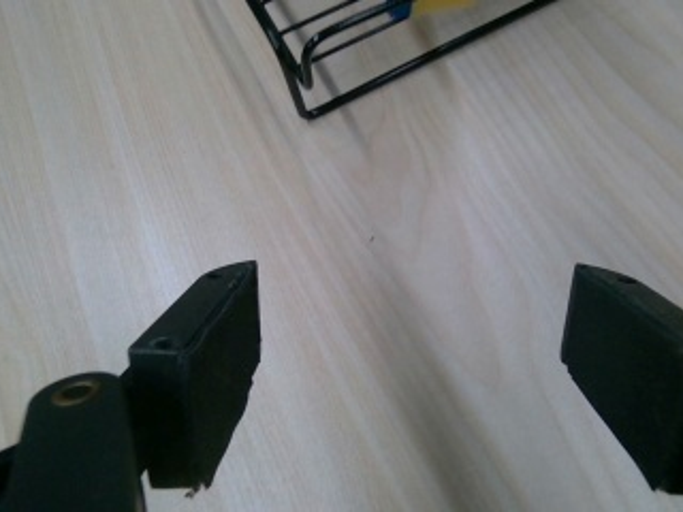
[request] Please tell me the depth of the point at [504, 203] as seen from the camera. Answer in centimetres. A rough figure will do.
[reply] 18
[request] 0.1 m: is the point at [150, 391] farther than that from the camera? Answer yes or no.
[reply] No
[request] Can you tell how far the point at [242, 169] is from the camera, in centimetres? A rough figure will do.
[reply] 20
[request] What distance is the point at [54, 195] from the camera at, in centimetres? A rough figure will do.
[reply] 21
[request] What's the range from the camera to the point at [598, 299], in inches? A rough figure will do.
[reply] 3
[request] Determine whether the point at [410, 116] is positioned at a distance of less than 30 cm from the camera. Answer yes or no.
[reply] Yes
